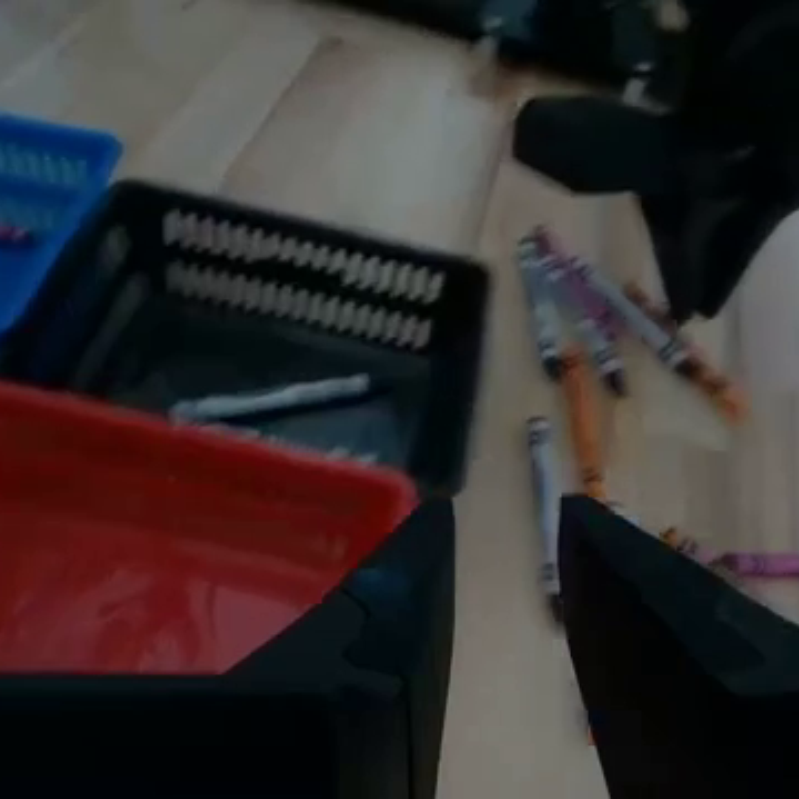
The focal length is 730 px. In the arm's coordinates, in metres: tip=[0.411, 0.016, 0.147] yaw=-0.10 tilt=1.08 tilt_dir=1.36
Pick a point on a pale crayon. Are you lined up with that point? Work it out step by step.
Pale crayon: at (276, 400)
Going straight down, the gripper lands at: (371, 772)
Gap right in the image ≈ -0.047 m
Gap up in the image ≈ 0.132 m
Image right, in the arm's axes = (cos(yaw), sin(yaw)) = (cos(-0.10), sin(-0.10)) = (0.995, -0.100)
Image up, in the arm's axes = (-sin(yaw), cos(yaw)) = (0.100, 0.995)
Move = gap right * image right + gap up * image up = -0.047 * (0.995, -0.100) + 0.132 * (0.100, 0.995) = (-0.034, 0.136) m
Target = tip + move = (0.411, 0.016) + (-0.034, 0.136) = (0.377, 0.152) m
Distance to move = sqrt((-0.034)^2 + 0.136^2) = 0.140 m
Lined up (within 0.02 m)? 0.140 >= 0.02, so no
